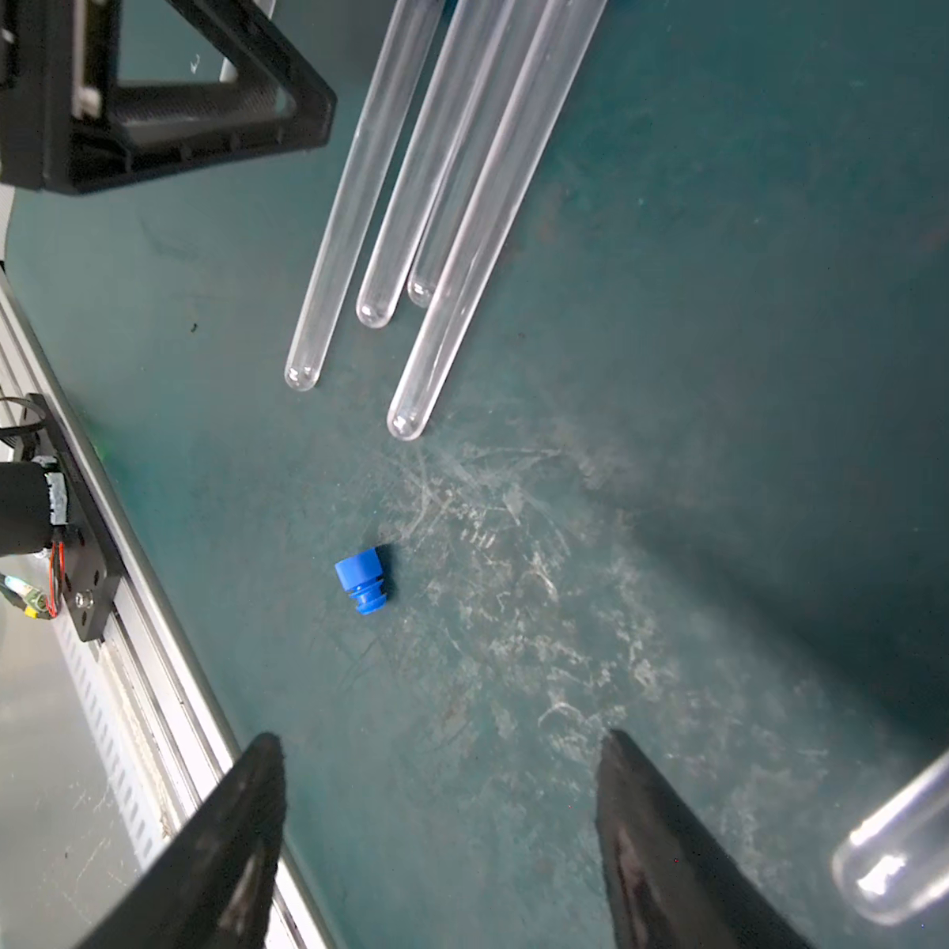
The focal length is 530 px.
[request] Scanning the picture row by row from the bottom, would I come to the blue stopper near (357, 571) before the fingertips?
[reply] no
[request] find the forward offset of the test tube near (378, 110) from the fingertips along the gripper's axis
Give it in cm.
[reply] 17.9 centimetres
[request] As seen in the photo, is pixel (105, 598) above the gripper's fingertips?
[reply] yes
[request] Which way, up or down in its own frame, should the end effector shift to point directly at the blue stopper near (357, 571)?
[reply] down
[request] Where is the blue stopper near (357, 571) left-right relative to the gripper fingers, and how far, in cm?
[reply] left 2.8 centimetres
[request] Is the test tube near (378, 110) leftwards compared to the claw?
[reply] yes
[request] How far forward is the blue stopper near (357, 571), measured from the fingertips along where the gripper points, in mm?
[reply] 99 millimetres
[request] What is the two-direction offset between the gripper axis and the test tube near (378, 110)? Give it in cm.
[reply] left 2.2 centimetres, up 11.0 centimetres
